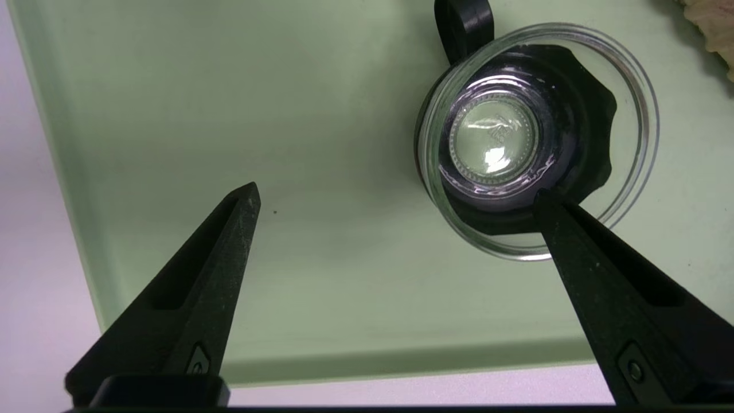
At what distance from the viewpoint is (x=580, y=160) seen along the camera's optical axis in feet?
0.487

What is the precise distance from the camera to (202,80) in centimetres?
16.2

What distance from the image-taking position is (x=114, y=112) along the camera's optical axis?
16.5cm

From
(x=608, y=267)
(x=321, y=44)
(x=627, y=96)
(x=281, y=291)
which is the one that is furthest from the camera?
(x=281, y=291)

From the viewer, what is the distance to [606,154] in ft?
0.456

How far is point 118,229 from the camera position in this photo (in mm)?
178

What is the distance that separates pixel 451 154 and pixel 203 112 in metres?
0.114

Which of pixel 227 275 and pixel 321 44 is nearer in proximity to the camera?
pixel 227 275

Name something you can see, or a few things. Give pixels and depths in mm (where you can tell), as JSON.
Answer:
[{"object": "glass cup", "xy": [536, 140]}, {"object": "green tray", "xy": [172, 115], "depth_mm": 166}]

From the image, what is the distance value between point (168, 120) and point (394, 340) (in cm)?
15.3

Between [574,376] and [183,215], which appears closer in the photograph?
[183,215]

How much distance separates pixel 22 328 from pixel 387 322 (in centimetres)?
19.1

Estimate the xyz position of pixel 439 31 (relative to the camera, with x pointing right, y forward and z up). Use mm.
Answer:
(30, 150, 72)

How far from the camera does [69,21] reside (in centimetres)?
15.6

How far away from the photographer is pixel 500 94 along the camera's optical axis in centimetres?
16.3

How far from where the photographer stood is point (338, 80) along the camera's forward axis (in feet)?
0.533

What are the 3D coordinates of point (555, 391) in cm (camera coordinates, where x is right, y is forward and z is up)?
(10.6, 20.4, -10.2)
